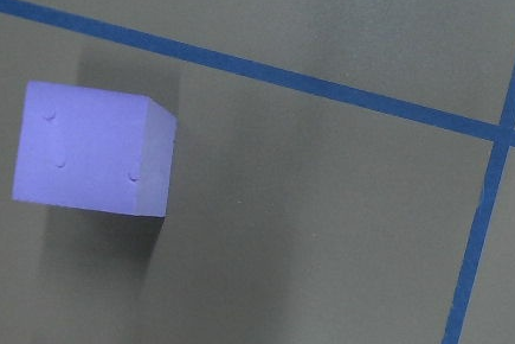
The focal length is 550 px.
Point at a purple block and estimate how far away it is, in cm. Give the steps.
Position in the image: (96, 150)
Edge pixels: (20, 139), (170, 159)
Span in the image = √((170 - 20)² + (159 - 139)²) = 151 px
Physical span ≈ 7.8 cm
Distance from the camera = focal length · physical span / span in the image = 550 · 7.8 / 151 = 28.4 cm
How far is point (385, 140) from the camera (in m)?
0.337
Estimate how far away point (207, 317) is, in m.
0.335
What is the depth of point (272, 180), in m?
0.336
